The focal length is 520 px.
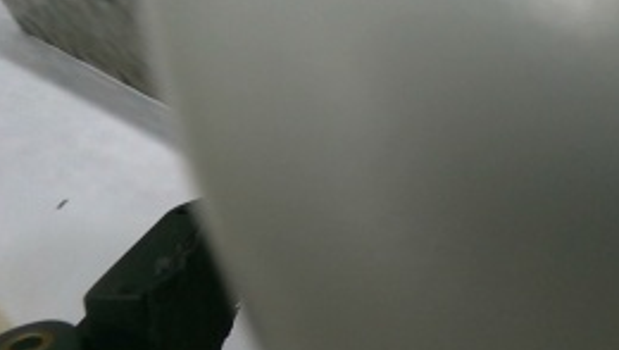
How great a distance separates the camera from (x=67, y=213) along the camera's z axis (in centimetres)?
25.7

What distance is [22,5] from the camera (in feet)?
1.02

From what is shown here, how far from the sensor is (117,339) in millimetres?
70

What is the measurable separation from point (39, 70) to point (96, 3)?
89 millimetres

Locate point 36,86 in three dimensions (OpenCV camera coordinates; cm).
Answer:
(-15.1, -4.9, 31.0)

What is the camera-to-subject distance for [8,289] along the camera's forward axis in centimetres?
23.6

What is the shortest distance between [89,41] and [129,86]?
3.0cm

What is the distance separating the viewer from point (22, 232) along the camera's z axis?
0.25 meters

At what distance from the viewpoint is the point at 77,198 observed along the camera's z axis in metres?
0.26

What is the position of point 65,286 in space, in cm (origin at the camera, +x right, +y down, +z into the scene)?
(-10.4, 4.9, 23.4)

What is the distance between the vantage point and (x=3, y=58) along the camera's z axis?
0.33 meters

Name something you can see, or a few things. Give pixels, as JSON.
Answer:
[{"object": "bottle", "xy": [534, 184]}]

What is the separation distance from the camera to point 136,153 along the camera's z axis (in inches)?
10.86
